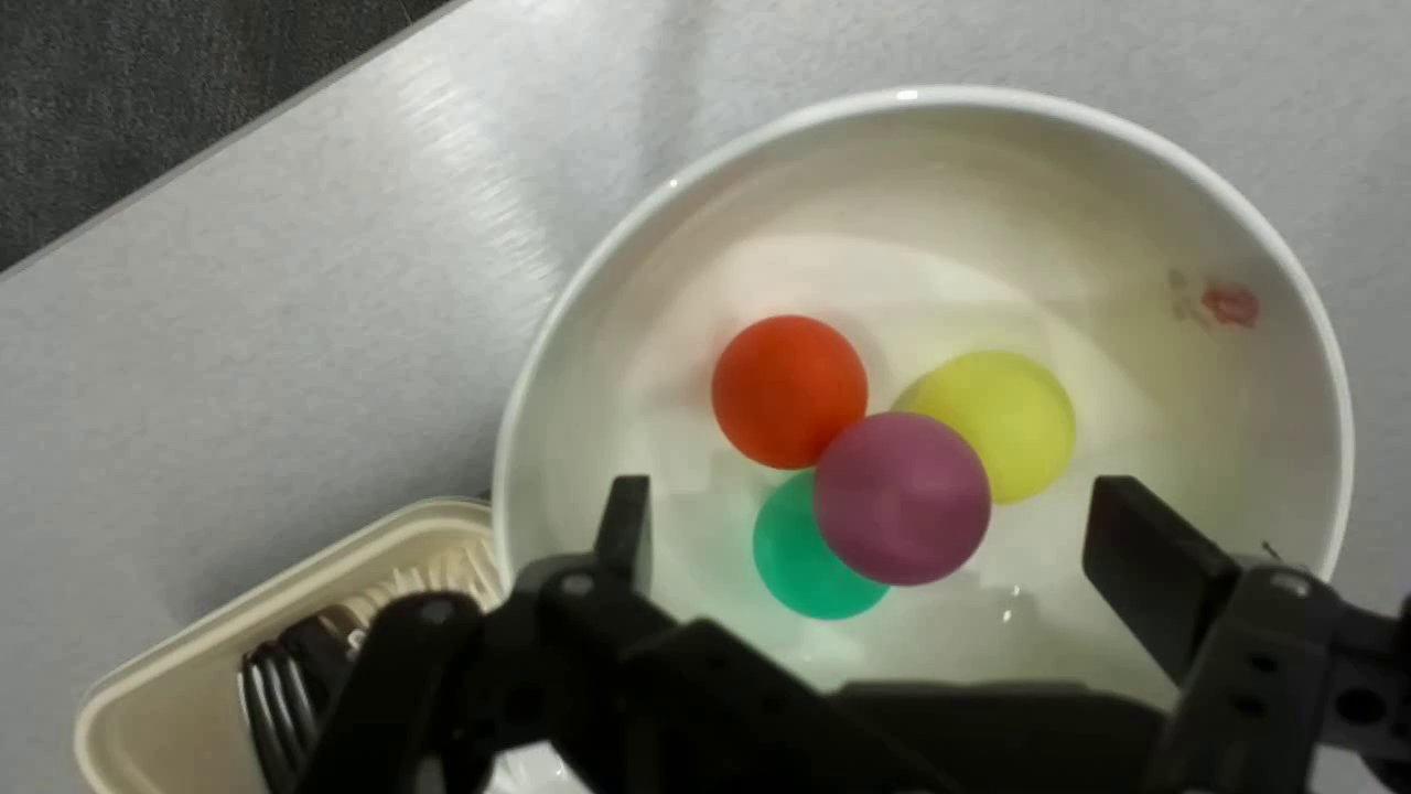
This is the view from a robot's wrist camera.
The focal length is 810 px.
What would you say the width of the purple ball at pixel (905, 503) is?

Looks like 4.0 cm.

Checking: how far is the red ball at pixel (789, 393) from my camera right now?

Somewhere near 21.2 cm.

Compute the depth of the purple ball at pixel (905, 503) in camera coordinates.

It's about 18.1 cm away.

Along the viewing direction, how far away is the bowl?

Around 17.2 cm.

